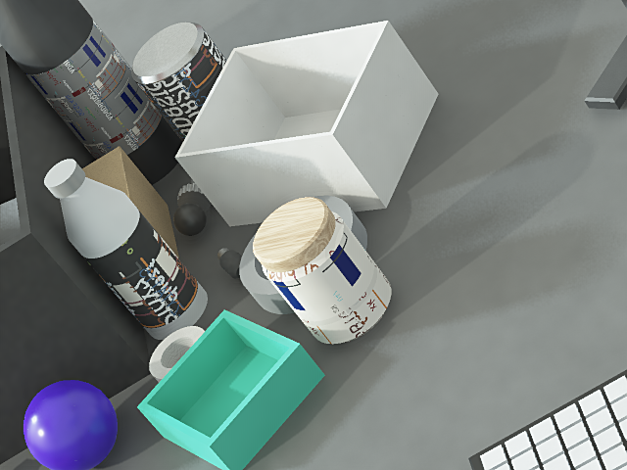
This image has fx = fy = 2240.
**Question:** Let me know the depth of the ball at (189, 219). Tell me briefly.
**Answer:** The ball at (189, 219) is at a depth of 1.89 m.

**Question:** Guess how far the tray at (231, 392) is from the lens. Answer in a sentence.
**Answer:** The estimated depth of the tray at (231, 392) from the camera is 1.72 m.

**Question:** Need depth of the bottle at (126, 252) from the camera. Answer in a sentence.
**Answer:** The bottle at (126, 252) has a depth from the camera of 1.76 m.

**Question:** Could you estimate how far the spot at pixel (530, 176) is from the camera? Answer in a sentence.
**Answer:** The z-distance from the camera to the spot at pixel (530, 176) is 1.72 m.

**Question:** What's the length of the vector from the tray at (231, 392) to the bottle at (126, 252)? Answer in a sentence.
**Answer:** A straight line from the tray at (231, 392) to the bottle at (126, 252) would be 0.14 m long.

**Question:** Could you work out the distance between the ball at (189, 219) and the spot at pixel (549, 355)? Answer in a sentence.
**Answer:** distance from the ball at (189, 219) to the spot at pixel (549, 355) is roughly 0.43 m

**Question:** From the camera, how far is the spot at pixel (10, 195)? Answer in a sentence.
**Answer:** From where the picture was taken, the spot at pixel (10, 195) is about 2.03 m away.

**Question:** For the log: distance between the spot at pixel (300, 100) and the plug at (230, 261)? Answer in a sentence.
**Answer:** A straight line from the spot at pixel (300, 100) to the plug at (230, 261) would be 0.18 m long.

